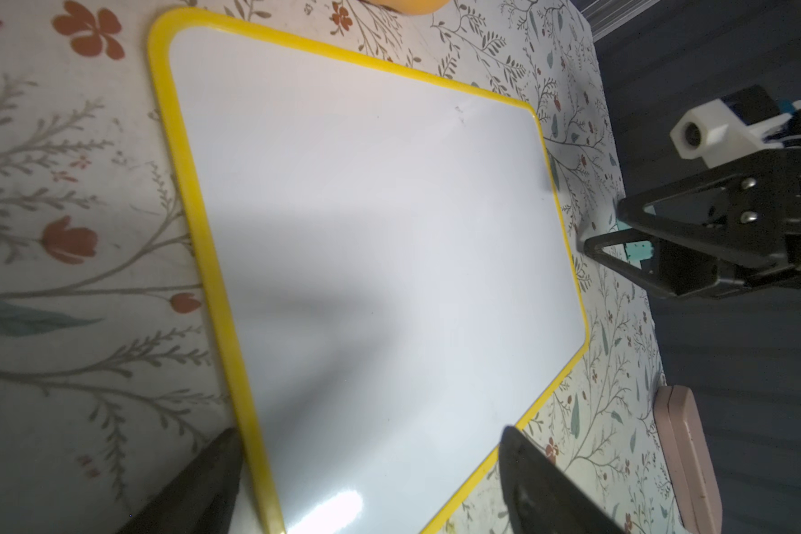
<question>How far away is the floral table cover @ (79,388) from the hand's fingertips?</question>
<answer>Approximately 7.9 centimeters.</answer>
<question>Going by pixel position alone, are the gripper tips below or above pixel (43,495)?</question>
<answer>Above.</answer>
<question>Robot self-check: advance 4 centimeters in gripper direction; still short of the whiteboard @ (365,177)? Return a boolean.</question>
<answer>True</answer>
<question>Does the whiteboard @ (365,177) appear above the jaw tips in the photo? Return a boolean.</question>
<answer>True.</answer>
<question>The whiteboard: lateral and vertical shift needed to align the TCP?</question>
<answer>Left by 0.1 centimeters, up by 6.0 centimeters.</answer>
